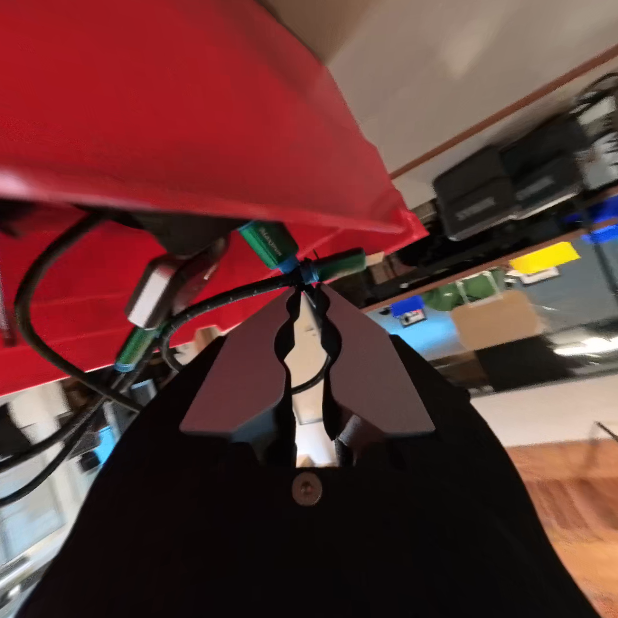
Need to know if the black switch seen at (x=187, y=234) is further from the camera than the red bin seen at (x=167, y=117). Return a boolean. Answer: true
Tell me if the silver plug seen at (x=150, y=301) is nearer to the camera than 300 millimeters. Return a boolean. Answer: true
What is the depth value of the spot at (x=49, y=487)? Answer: roughly 4898 millimeters
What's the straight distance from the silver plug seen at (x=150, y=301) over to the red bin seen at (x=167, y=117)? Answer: roughly 101 millimeters
